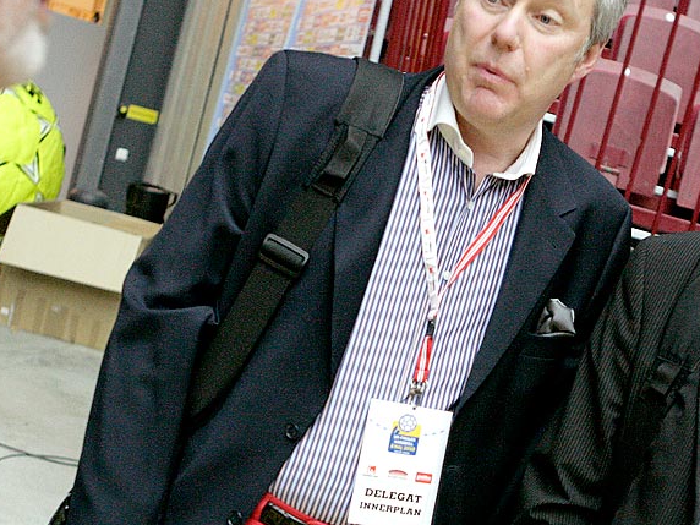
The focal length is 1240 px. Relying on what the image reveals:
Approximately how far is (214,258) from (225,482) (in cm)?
28

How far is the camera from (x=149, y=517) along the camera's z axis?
1.56 metres

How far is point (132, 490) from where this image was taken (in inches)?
60.8

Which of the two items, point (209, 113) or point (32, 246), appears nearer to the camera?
point (32, 246)

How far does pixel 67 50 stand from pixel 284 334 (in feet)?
34.3

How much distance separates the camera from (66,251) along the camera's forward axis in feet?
20.5

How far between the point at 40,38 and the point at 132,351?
69 cm

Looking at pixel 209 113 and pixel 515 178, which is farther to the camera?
pixel 209 113

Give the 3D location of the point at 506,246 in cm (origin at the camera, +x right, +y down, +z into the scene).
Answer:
(21, -2, 168)

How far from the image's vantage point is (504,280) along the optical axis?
1652 millimetres

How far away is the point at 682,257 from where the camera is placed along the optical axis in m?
1.62

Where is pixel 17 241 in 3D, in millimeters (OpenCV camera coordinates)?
(-1620, -94, 6224)

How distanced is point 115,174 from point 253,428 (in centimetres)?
923

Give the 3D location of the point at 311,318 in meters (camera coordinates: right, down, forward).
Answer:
(-0.05, 0.07, 1.58)

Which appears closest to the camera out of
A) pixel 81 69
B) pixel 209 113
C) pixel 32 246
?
pixel 32 246

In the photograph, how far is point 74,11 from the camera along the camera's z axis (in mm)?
15204

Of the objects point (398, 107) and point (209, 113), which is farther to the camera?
point (209, 113)

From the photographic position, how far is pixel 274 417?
156cm

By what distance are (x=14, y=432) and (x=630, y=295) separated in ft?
11.8

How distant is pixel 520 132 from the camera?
1672mm

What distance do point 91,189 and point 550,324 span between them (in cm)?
902

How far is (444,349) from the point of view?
1631mm

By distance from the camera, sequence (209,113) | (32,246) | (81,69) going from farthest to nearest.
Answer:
(81,69) → (209,113) → (32,246)
